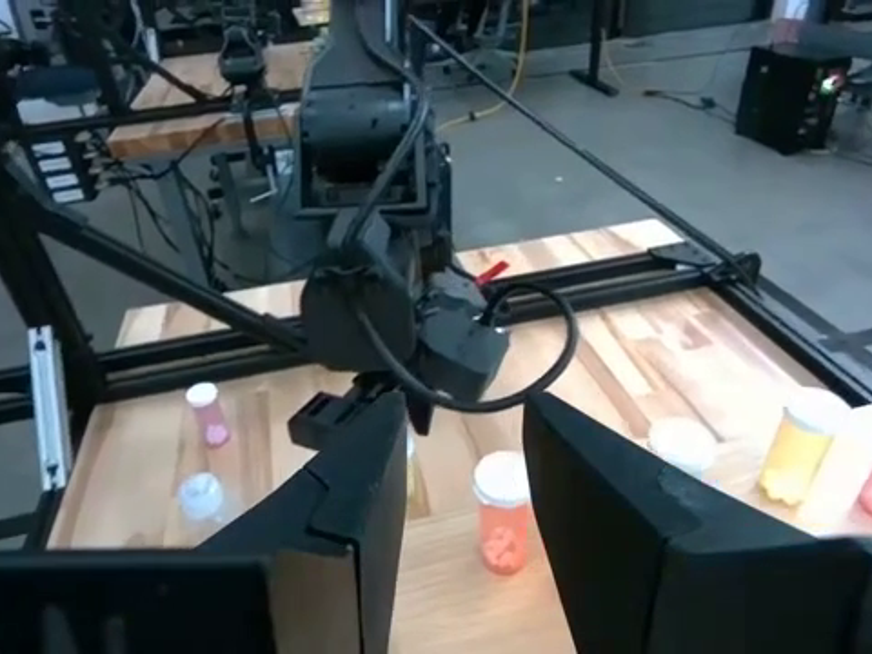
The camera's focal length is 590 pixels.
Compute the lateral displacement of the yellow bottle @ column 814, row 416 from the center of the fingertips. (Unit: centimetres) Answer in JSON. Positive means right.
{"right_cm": 17}
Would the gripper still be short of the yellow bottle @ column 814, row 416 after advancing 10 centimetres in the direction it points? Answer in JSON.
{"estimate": true}
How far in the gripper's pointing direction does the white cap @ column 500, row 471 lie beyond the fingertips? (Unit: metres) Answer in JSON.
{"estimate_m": 0.12}
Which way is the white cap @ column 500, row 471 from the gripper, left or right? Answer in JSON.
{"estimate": "right"}
